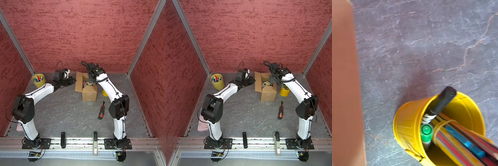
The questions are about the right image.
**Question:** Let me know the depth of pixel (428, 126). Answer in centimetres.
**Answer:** about 19.6 centimetres

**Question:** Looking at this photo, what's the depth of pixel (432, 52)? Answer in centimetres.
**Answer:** about 37.0 centimetres

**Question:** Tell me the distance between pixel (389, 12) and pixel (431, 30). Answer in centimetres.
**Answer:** about 9.6 centimetres

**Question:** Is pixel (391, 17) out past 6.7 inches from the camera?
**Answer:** yep

